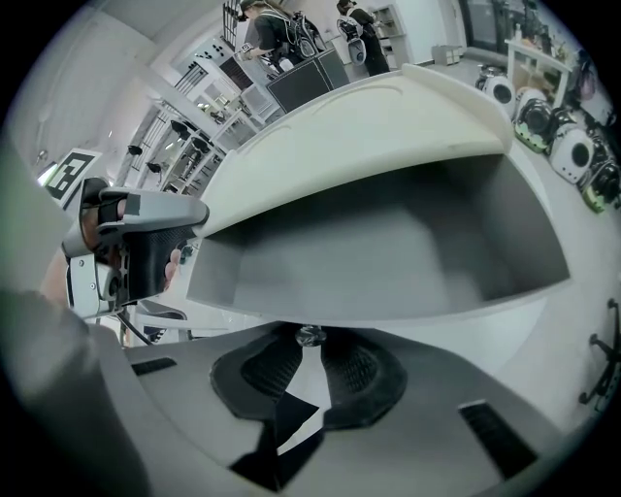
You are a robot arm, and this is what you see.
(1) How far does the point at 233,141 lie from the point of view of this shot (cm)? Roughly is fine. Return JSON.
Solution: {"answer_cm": 217}
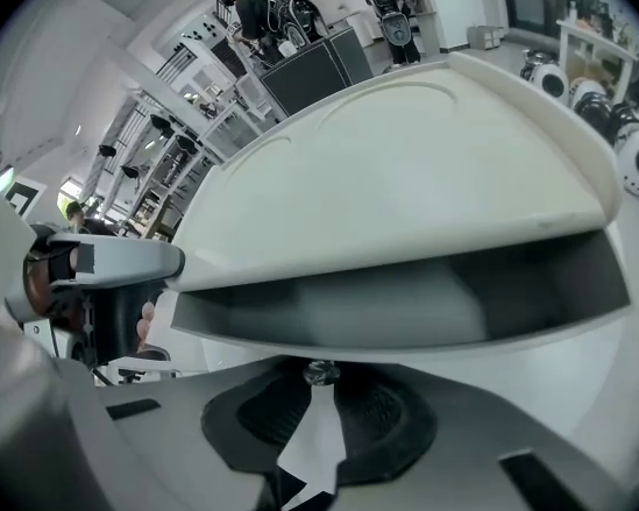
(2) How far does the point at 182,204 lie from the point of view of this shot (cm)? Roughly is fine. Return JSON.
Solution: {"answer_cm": 277}
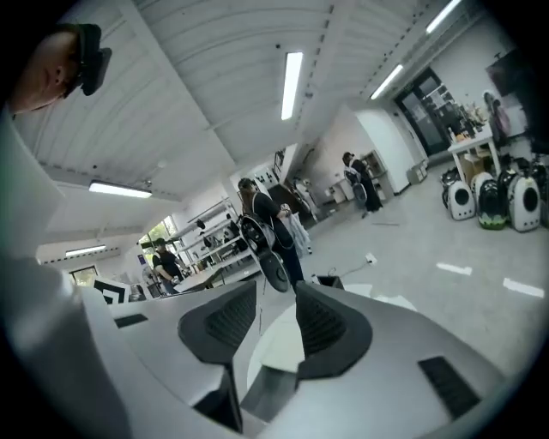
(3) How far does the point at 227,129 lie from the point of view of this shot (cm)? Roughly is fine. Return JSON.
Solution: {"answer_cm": 208}
